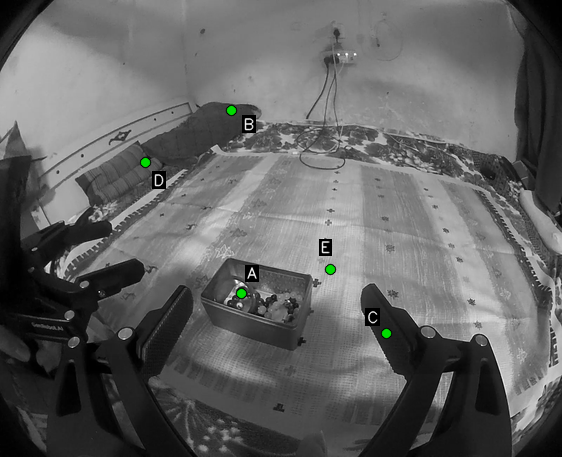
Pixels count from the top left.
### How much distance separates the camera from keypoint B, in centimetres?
Keypoint B sits about 104.8 cm away.

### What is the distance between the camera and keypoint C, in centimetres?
8.2 cm or so.

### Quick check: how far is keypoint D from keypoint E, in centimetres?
Estimated: 91.3 cm.

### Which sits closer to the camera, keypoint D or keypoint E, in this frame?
Keypoint E, it seems.

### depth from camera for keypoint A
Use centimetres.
34.6 cm.

